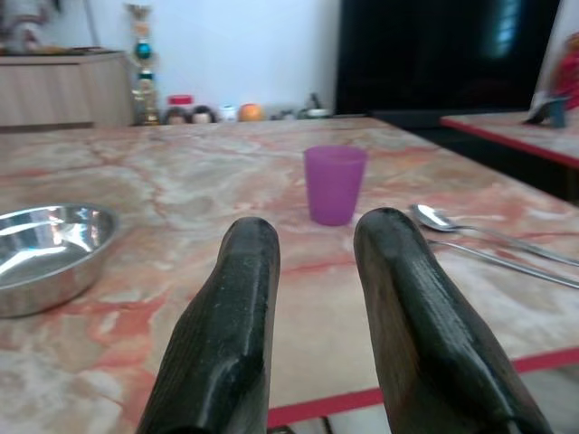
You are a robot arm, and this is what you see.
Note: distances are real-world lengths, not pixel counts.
Tell me how far it is between point <103, 167> and point <384, 169>. 491 millimetres
Need depth of point <47, 367> from the camera. 250 millimetres
Give me the depth of point <384, 169>. 635 millimetres
How far does point <68, 398> lie from the point of view of this shot? 230 millimetres
is point <488, 245> nearer to camera compared to point <393, 181>
Yes or no? yes
